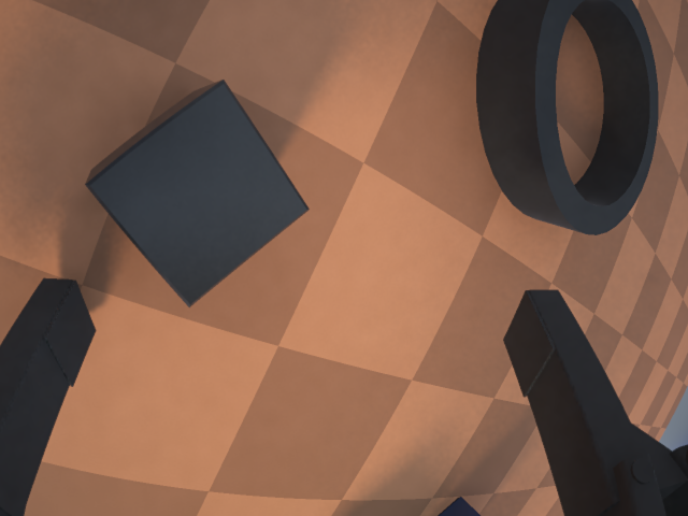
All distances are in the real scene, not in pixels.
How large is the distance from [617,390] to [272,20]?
1.031 ft

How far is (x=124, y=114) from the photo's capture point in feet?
0.289

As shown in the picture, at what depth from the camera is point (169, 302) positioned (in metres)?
0.105

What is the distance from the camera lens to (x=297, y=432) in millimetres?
137

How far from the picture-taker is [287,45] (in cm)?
10.2

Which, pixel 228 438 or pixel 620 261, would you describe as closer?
pixel 228 438

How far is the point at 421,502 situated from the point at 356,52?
0.186m

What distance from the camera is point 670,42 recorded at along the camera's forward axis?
20.2 cm

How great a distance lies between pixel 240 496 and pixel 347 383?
0.175ft

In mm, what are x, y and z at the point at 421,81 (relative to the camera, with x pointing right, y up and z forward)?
(23, 51, 124)

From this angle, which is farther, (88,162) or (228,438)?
(228,438)

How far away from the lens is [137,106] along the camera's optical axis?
89mm

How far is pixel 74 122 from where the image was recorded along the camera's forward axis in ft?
0.272

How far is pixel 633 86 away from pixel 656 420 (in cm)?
38.8

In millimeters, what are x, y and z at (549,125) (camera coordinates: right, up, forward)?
(62, 39, 121)

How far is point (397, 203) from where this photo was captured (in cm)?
13.1

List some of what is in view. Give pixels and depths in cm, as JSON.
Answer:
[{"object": "cube", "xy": [197, 190], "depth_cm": 7.3}]

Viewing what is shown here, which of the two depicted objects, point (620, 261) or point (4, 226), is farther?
point (620, 261)
